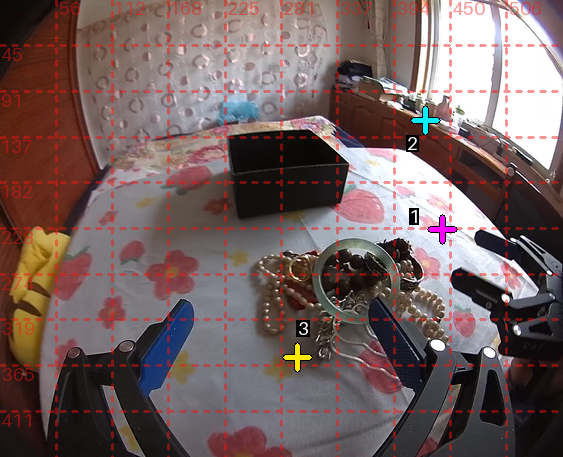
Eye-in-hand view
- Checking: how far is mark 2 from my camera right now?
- 1083 mm
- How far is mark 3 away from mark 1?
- 250 mm
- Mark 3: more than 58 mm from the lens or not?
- Yep
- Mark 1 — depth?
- 236 mm
